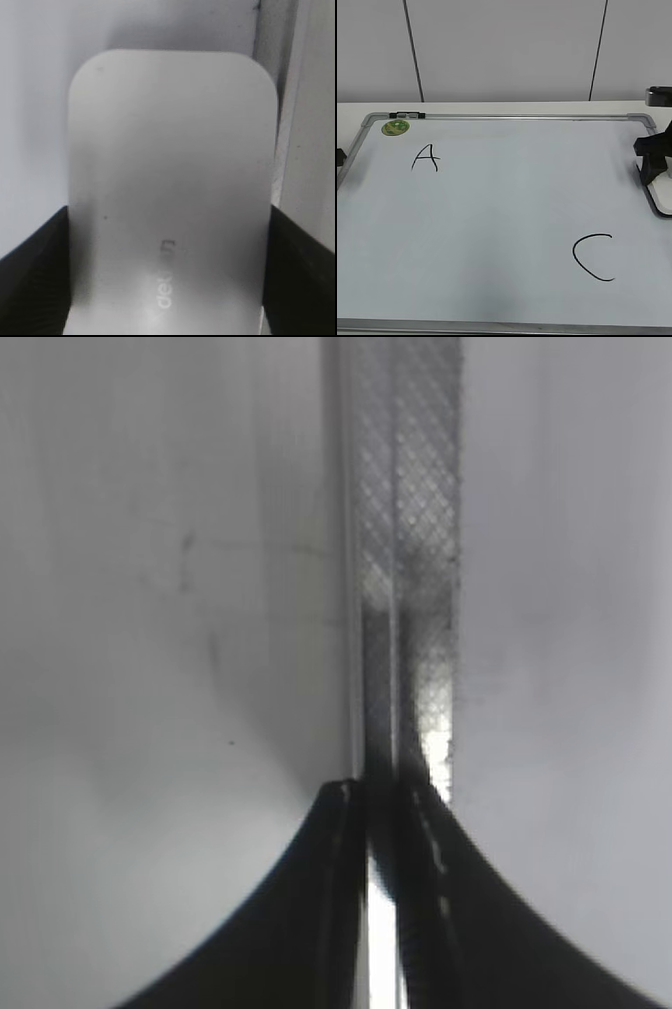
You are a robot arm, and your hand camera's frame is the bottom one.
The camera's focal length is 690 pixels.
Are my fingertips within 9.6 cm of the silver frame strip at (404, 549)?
yes
